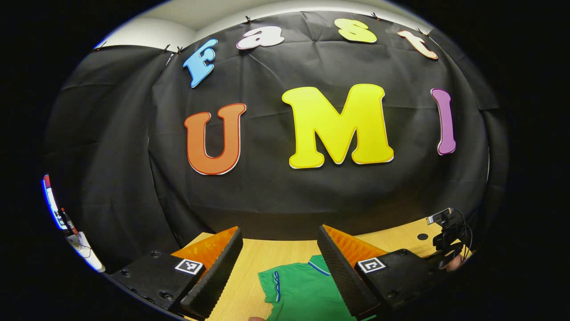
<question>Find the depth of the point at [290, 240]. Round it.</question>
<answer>18 inches</answer>
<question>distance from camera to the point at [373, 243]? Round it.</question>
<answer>14 inches</answer>
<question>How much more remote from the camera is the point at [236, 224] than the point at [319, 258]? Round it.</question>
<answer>6 inches</answer>
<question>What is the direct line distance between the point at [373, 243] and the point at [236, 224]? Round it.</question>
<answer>21 inches</answer>
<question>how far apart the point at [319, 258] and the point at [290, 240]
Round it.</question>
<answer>6 inches</answer>
